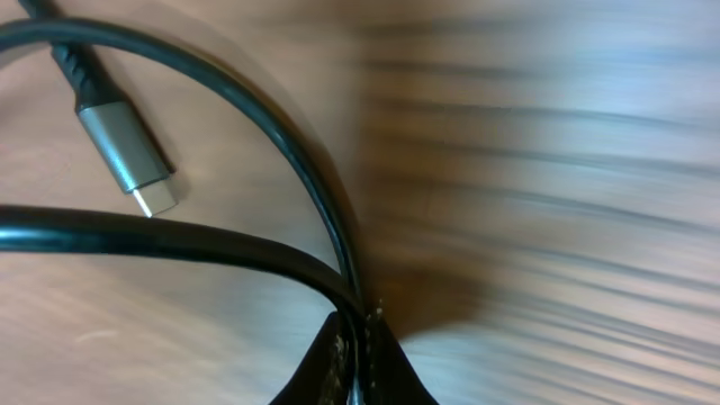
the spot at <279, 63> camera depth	8.1 centimeters.
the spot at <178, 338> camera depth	11.1 centimeters.
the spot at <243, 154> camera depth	8.9 centimeters.
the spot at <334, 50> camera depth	7.8 centimeters.
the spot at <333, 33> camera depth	7.7 centimeters.
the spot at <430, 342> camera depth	9.4 centimeters.
